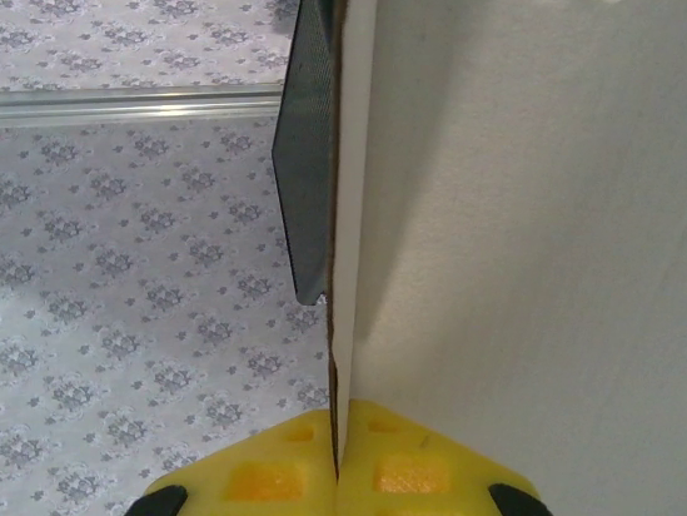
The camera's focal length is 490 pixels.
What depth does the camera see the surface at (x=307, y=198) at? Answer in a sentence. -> Seen from the camera, the surface at (x=307, y=198) lies at a depth of 0.445 m.
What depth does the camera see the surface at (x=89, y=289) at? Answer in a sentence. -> Seen from the camera, the surface at (x=89, y=289) lies at a depth of 0.680 m.
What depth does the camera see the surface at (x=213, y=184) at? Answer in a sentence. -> Seen from the camera, the surface at (x=213, y=184) lies at a depth of 0.752 m.
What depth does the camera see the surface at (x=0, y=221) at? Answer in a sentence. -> Seen from the camera, the surface at (x=0, y=221) lies at a depth of 0.670 m.
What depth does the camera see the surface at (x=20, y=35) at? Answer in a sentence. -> Seen from the camera, the surface at (x=20, y=35) lies at a depth of 0.566 m.
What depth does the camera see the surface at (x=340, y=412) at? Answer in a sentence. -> Seen from the camera, the surface at (x=340, y=412) lies at a depth of 0.082 m.
